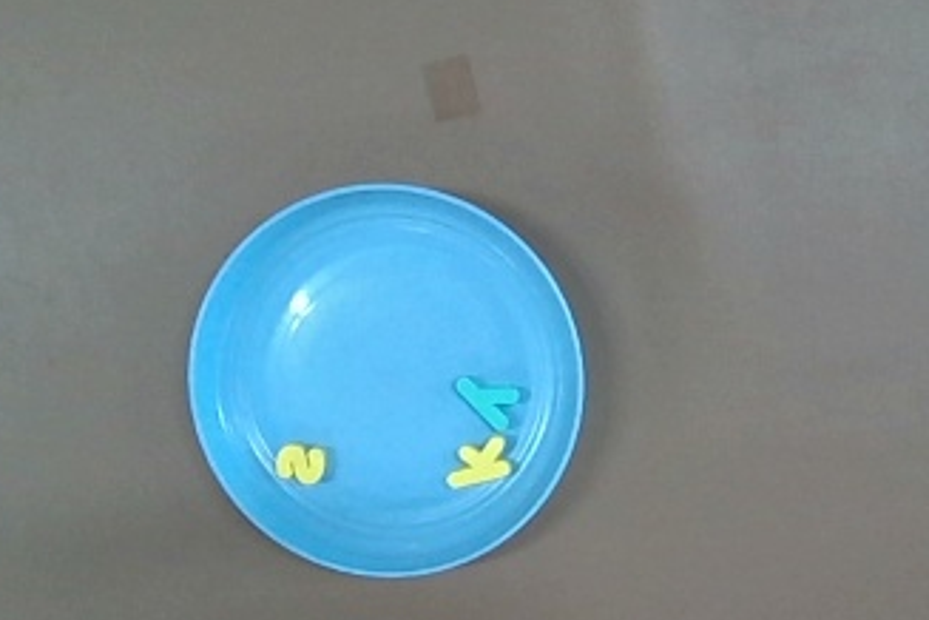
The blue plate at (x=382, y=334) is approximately 19.7 centimeters in width.
